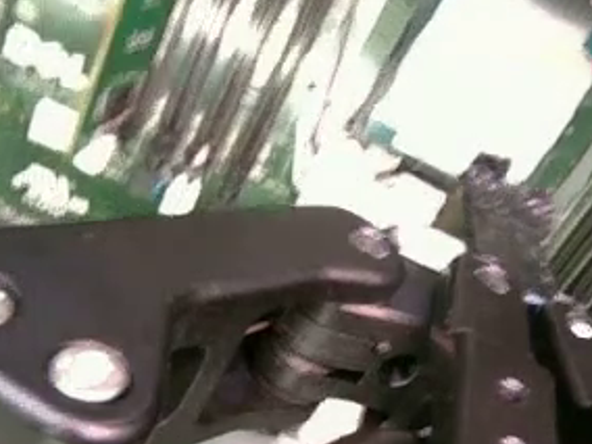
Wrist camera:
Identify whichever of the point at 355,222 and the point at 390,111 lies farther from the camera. The point at 390,111.
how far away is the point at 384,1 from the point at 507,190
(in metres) 0.069 metres.
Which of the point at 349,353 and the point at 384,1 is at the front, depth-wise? The point at 349,353.
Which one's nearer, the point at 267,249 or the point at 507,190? The point at 267,249.
